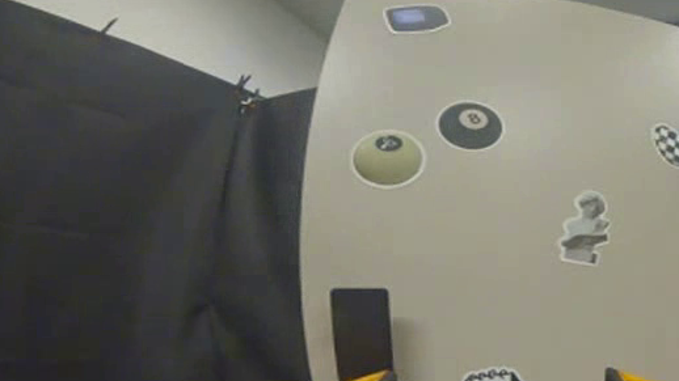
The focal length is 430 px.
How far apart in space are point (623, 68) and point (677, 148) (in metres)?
0.09

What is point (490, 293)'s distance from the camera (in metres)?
0.24

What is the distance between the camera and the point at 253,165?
1147mm

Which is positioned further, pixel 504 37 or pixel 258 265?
pixel 258 265

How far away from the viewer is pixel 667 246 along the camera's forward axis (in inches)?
9.21

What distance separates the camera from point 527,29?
0.32 m

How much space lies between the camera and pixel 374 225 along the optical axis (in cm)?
26.8

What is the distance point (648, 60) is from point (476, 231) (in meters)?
0.24

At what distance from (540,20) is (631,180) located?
0.581ft

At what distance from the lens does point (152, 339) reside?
0.90 meters

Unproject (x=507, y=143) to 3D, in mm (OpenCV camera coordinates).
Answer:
(111, -39, 276)

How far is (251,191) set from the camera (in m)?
1.10

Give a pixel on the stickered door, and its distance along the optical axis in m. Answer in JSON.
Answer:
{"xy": [538, 275], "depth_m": 0.242}

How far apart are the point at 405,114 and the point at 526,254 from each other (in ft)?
0.44

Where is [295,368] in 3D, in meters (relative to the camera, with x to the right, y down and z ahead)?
(-0.116, 0.417, 0.856)

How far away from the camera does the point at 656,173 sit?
25.4cm

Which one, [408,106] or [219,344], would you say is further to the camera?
[219,344]

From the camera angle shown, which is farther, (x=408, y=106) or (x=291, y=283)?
(x=291, y=283)

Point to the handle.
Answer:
(361, 341)
